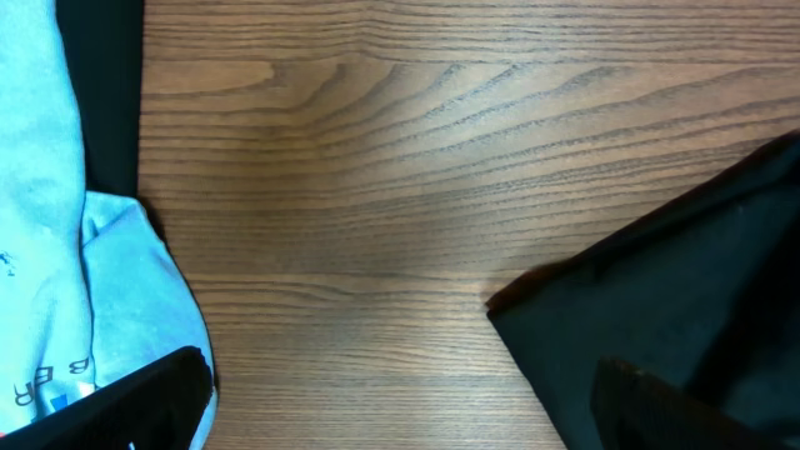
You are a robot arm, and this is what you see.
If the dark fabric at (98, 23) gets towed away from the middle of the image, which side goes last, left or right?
Right

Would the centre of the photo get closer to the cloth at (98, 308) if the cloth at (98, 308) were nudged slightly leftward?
No

